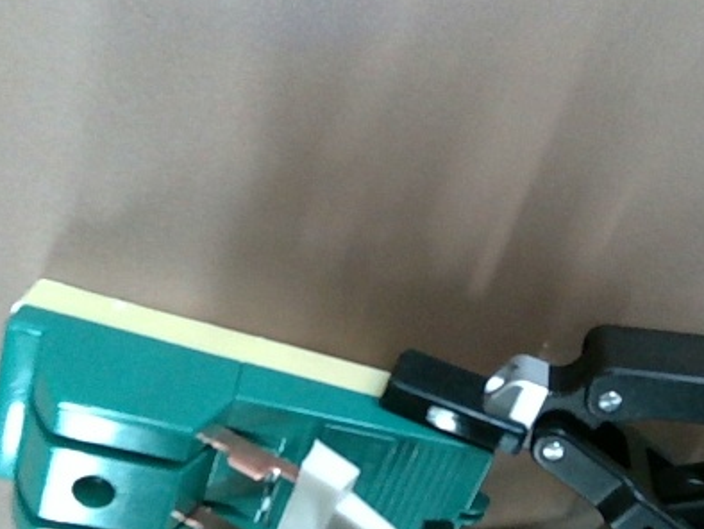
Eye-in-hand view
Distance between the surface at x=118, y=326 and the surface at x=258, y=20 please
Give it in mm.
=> 77 millimetres
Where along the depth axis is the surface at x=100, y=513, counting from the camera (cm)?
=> 14.7 centimetres, roughly.
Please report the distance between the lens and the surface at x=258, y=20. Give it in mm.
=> Depth: 161 millimetres.
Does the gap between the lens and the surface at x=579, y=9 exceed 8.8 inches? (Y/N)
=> N
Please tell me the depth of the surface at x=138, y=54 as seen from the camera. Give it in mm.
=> 163 millimetres, roughly.
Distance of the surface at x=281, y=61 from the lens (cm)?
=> Estimated at 16.4 centimetres.
